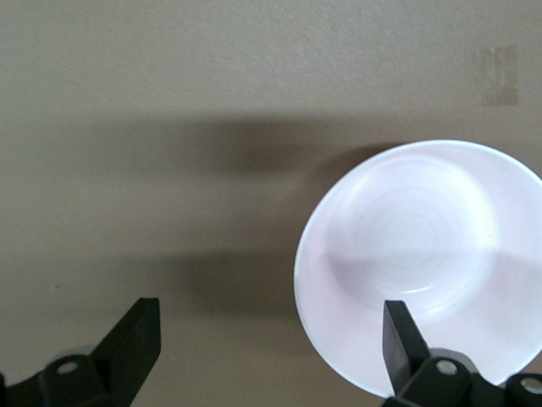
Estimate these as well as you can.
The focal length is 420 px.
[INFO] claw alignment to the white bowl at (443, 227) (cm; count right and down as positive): (8.6, -1.9)
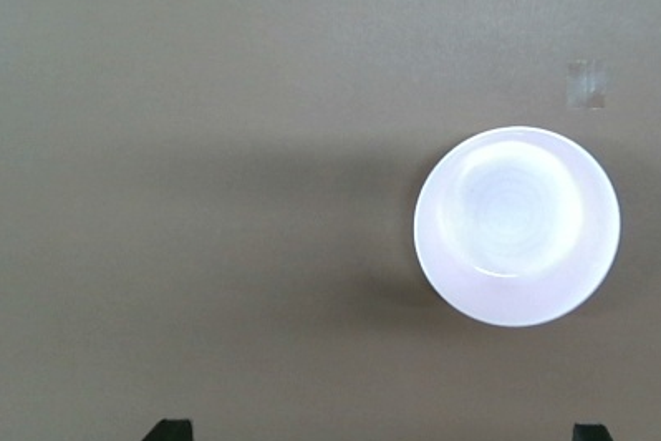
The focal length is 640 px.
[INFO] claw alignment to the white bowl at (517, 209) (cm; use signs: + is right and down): (6.9, -2.9)
